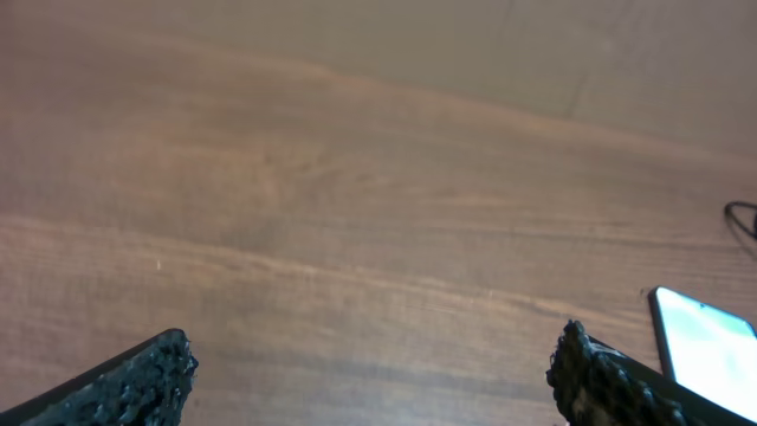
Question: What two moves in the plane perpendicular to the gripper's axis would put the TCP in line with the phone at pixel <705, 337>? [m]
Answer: 0.242 m to the right, 0.134 m down

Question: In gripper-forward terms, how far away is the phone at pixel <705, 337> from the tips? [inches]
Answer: 5.6 in

